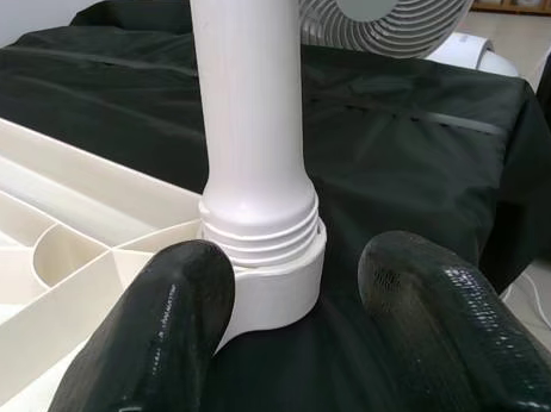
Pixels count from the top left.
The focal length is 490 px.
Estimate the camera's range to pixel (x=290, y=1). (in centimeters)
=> 17.7
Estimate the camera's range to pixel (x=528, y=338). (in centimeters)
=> 6.3
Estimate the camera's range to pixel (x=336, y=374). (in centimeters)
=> 19.2
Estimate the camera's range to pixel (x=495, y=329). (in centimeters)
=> 6.3
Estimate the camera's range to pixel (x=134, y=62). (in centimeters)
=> 53.4
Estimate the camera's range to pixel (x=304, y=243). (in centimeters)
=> 21.2
